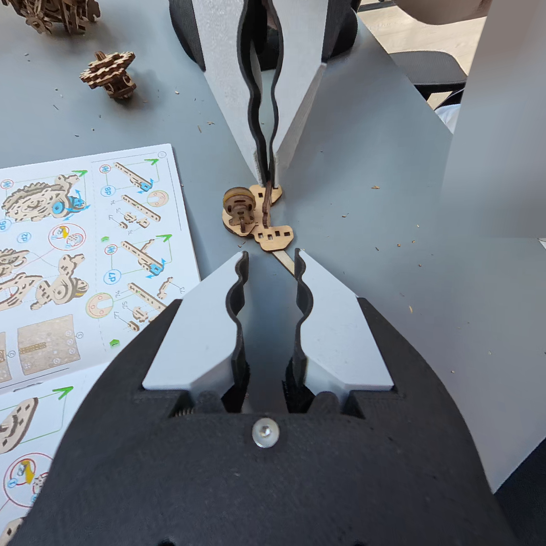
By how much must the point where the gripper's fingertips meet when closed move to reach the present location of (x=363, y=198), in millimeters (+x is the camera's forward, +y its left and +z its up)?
(33, -74, 46)

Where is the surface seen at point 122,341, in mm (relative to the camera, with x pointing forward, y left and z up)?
(133, 87, -40)

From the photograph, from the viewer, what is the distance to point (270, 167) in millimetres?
140

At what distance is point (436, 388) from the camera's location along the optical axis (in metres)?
0.06

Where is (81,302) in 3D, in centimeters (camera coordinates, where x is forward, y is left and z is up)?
(13.5, 11.3, -1.7)

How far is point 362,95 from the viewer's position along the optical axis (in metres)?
0.22

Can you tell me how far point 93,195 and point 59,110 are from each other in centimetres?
9.0

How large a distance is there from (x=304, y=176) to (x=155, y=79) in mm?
161

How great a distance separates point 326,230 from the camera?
0.17 metres

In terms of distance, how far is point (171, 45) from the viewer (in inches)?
8.65

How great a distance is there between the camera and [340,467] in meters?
0.04

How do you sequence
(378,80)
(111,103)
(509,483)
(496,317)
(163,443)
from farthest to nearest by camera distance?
1. (378,80)
2. (111,103)
3. (496,317)
4. (509,483)
5. (163,443)

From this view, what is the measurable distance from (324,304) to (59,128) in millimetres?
240

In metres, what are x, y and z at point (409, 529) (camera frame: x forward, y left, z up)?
(0.038, -0.023, -0.043)

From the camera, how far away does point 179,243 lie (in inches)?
6.03

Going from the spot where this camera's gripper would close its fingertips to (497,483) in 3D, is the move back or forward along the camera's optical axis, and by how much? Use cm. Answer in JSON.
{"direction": "back", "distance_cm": 2.1}

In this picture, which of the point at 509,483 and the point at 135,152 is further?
the point at 135,152

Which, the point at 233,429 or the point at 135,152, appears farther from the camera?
the point at 135,152

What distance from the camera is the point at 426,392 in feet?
0.20

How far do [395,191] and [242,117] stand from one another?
138mm

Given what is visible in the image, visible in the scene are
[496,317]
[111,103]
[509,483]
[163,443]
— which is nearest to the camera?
[163,443]

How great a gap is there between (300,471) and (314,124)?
9.36 inches

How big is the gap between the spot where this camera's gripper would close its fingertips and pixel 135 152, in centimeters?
13.4

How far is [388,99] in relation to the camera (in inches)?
8.90

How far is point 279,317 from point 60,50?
30.2 centimetres

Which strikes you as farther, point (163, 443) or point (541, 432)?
point (541, 432)

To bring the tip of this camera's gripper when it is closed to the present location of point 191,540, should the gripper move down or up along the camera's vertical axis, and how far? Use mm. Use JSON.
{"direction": "down", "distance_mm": 58}
